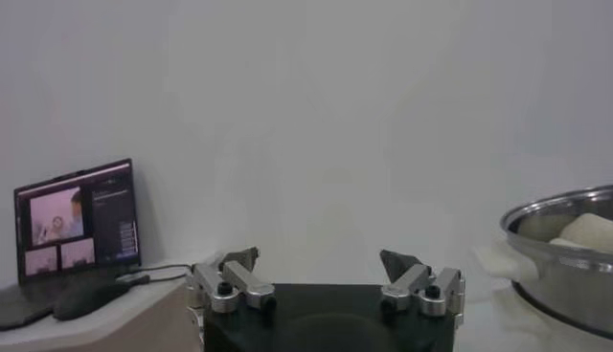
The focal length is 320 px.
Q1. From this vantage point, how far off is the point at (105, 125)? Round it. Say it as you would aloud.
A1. seventy-four centimetres

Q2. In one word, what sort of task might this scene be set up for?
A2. Manipulation

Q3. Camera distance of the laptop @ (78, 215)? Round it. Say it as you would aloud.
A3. seventy-three centimetres

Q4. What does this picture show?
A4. A gripper with two metal-jointed fingers faces a plain pale wall, with an open laptop and a dark mouse on the left and a shiny metal pot holding pale, whitish items on the right.

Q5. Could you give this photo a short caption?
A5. Robot gripper facing a white wall

